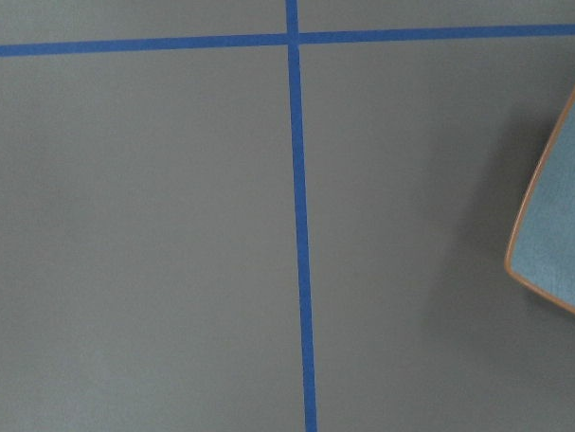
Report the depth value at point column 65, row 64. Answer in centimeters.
About 38.3 cm
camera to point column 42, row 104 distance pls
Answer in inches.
About 15.0 in
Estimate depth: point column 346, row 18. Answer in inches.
About 15.2 in
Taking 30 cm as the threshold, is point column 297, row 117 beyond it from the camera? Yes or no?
Yes
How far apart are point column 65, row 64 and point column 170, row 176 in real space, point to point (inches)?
About 5.2 in
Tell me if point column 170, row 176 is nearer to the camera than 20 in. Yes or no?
Yes
